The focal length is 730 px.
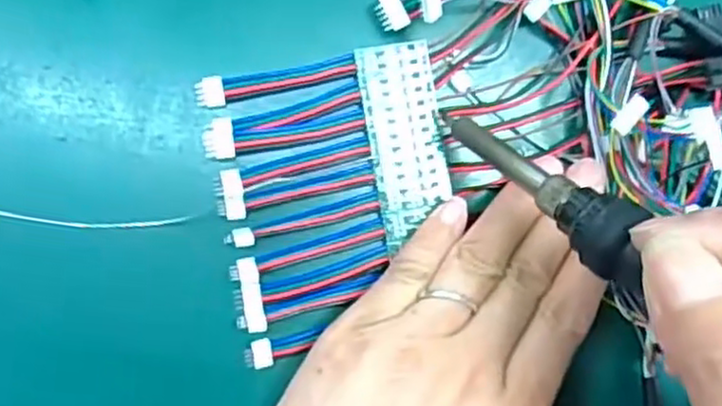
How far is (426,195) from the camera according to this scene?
0.837 feet

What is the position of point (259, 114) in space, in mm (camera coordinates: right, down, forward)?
(-35, -30, 251)

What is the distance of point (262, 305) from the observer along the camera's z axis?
0.803 feet

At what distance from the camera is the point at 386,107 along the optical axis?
0.829ft

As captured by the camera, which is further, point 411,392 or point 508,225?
point 508,225

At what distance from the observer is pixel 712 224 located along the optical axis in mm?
171

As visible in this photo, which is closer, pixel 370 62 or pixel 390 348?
pixel 390 348

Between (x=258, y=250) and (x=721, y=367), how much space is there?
145mm

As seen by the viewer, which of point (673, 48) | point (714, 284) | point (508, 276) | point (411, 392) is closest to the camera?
point (714, 284)

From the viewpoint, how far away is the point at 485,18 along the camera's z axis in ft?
0.852

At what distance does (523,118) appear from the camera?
26.6cm

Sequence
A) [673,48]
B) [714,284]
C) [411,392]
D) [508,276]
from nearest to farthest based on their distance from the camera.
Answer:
1. [714,284]
2. [411,392]
3. [508,276]
4. [673,48]

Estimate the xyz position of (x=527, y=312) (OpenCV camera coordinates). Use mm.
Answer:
(55, 36, 241)

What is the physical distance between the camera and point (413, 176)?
0.835ft

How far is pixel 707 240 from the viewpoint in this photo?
0.558 ft

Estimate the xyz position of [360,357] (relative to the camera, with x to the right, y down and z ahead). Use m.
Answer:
(0.000, 0.047, 0.224)

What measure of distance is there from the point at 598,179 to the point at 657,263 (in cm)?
8.2

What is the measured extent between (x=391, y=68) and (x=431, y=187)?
43 millimetres

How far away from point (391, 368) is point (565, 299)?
6.5cm

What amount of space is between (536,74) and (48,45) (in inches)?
6.72

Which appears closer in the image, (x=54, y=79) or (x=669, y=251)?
(x=669, y=251)

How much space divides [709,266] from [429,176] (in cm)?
10.7

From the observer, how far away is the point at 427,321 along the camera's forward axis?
0.745 ft
